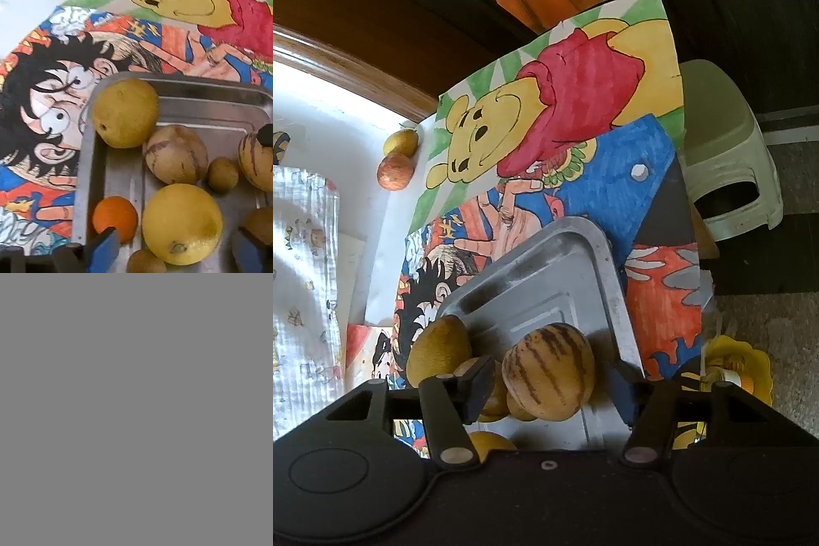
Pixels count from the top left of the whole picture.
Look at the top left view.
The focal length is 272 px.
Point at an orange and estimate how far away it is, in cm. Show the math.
Position in the image: (115, 217)
Edge pixels: (94, 208), (136, 227)
Span in the image = sqrt((136 - 94)**2 + (227 - 208)**2) = 46 px
Actual span ~ 3.3 cm
Distance from the camera = focal length * actual span / span in the image = 272 * 3.3 / 46 = 19.5 cm
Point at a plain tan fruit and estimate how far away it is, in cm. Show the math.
Position in the image: (175, 153)
Edge pixels: (144, 154), (208, 155)
Span in the image = sqrt((208 - 144)**2 + (155 - 154)**2) = 64 px
Actual span ~ 4.9 cm
Distance from the camera = focal length * actual span / span in the image = 272 * 4.9 / 64 = 20.8 cm
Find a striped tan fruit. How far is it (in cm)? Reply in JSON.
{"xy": [267, 161], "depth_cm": 20.4}
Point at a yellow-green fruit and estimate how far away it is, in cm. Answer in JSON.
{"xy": [123, 111], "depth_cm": 19.6}
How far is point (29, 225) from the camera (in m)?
0.184
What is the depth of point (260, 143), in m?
0.201
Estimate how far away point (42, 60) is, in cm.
25.7
